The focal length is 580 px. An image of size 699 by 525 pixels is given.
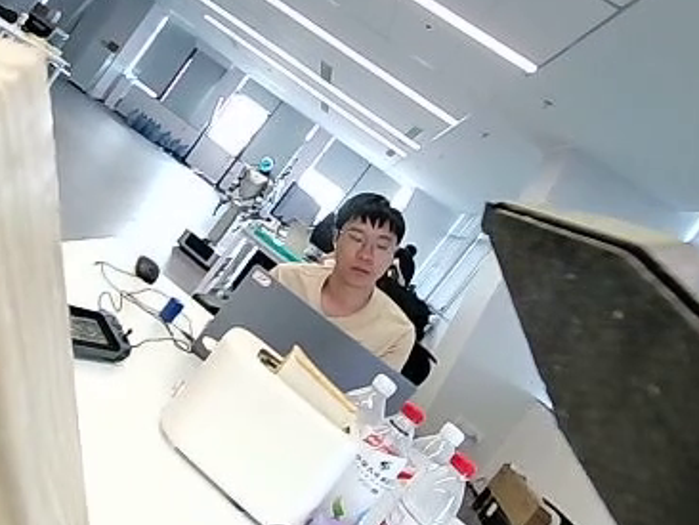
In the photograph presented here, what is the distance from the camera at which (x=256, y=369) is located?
74.3 cm

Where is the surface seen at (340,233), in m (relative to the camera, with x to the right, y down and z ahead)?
(-0.023, -0.071, 1.425)

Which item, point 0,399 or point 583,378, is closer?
point 0,399

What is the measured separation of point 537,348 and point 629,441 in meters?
0.017

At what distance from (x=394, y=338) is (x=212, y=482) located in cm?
83.6

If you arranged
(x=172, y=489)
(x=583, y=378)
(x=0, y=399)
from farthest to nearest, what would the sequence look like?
(x=172, y=489)
(x=583, y=378)
(x=0, y=399)

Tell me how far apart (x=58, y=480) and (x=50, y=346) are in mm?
27

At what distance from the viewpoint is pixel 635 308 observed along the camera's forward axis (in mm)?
78

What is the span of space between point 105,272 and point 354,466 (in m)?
0.592

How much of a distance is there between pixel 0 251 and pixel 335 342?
3.266 ft

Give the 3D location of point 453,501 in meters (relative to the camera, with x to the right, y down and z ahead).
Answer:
(0.125, 0.300, 0.809)

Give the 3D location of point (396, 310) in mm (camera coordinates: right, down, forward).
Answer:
(114, 119, 1546)

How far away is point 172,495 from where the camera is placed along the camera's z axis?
0.642m

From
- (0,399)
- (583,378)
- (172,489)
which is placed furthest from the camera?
(172,489)

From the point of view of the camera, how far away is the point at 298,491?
724 millimetres

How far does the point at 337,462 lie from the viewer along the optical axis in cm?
74.1

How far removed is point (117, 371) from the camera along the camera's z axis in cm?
79.0

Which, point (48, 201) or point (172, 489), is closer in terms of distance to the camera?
point (48, 201)

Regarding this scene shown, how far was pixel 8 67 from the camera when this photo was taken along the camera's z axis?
0.198ft

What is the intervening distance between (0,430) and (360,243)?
133.4cm

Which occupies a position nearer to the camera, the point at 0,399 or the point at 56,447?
the point at 0,399

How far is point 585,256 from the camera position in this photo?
8.3 cm

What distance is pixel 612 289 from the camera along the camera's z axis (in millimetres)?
80
